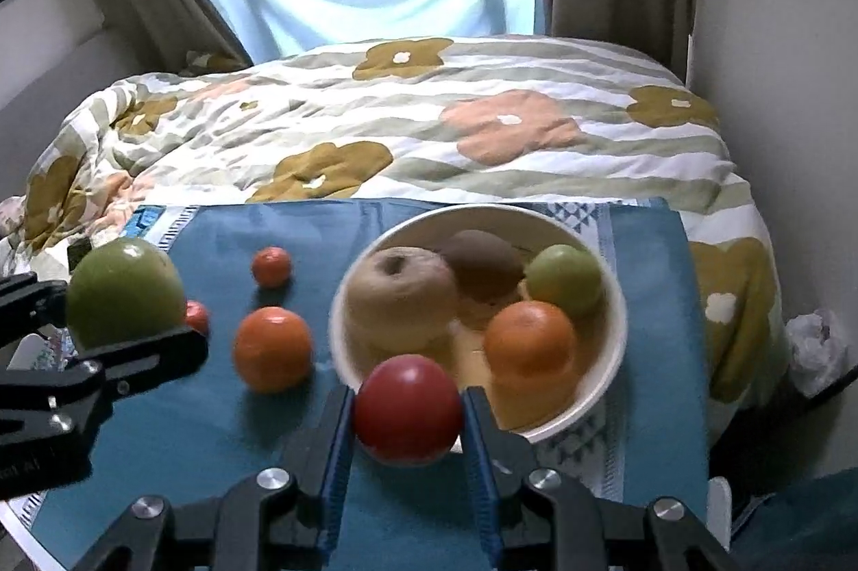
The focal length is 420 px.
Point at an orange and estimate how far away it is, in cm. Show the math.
Pixel: (271, 349)
Edges: (272, 307), (272, 392)
Span in the image = 392 - 307 = 85 px
Real span ≈ 5.9 cm
Depth = focal length * real span / span in the image = 420 * 5.9 / 85 = 29.2 cm
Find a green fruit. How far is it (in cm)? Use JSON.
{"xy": [127, 293], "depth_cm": 12.3}
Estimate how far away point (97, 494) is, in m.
0.26
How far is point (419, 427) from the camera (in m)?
0.10
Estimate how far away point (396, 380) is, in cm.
11.1
